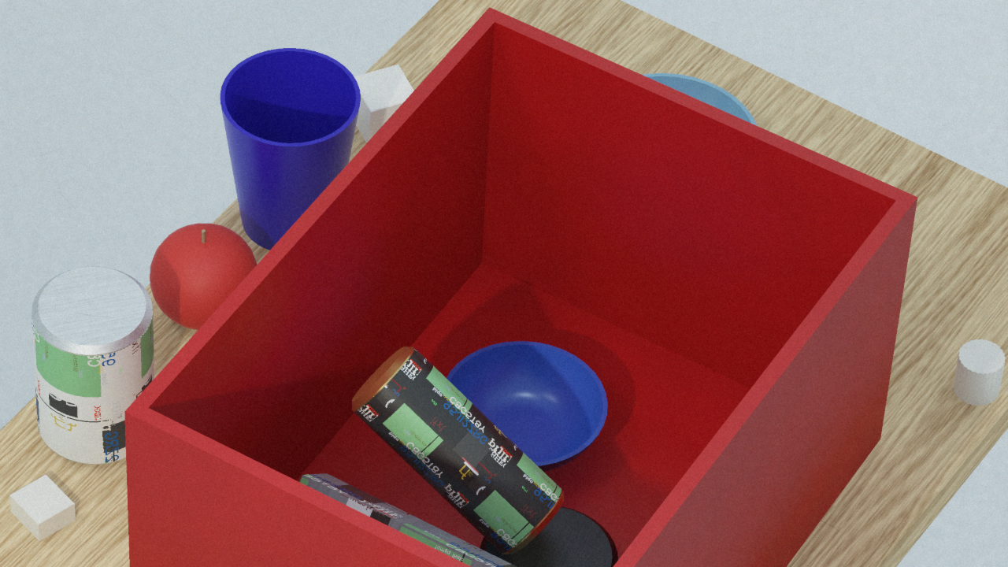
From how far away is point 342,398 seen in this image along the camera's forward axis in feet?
9.240

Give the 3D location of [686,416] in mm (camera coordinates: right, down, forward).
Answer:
(116, 84, 2855)

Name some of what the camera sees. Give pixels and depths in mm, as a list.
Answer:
- cap (979, 372): 2853 mm
- cup (287, 134): 2954 mm

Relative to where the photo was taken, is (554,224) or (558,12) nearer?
(554,224)

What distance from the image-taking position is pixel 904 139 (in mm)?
3038

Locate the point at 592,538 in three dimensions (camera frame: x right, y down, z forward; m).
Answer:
(0.054, 0.155, 2.737)

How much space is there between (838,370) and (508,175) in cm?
29.0

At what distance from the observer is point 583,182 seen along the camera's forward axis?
2833 millimetres

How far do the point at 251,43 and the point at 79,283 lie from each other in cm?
159.3

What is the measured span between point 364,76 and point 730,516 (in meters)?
0.528

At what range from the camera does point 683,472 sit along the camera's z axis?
2.822 metres

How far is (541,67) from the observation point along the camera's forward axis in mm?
2785

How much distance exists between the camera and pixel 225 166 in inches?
166.43

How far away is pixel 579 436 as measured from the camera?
282.5cm

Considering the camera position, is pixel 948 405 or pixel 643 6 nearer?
pixel 948 405

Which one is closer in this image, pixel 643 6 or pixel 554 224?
pixel 554 224

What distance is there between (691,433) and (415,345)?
0.189 metres

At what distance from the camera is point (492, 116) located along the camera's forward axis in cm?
284.0
